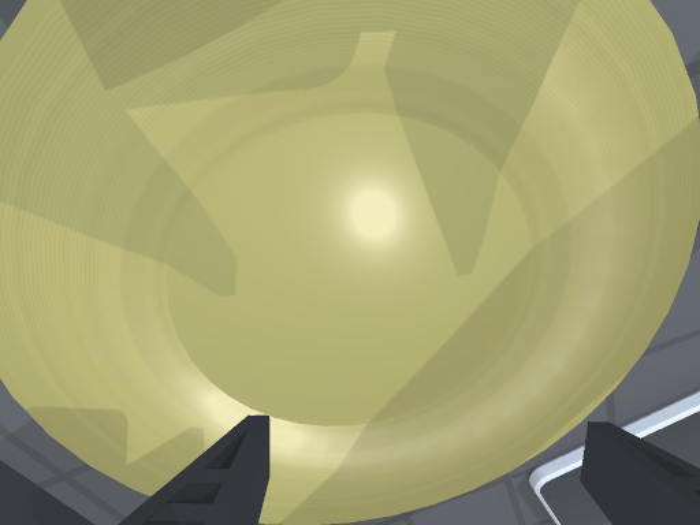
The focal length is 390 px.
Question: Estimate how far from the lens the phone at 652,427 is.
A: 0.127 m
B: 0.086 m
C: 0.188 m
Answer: C: 0.188 m

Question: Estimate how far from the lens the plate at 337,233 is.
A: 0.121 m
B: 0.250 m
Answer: A: 0.121 m

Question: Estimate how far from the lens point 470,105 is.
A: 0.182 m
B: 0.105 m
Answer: B: 0.105 m

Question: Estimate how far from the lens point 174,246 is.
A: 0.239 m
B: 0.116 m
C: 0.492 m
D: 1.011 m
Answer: B: 0.116 m

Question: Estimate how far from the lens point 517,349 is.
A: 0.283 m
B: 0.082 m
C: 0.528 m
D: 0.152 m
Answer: D: 0.152 m

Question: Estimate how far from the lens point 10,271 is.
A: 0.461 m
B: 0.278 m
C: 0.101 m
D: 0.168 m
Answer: C: 0.101 m

